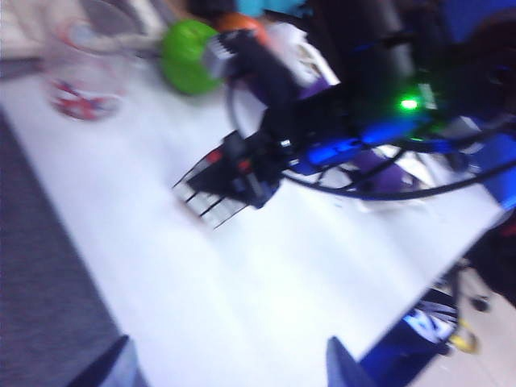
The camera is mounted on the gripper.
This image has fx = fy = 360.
| end effector tip to the green apple distance (cm) | 38.5 |
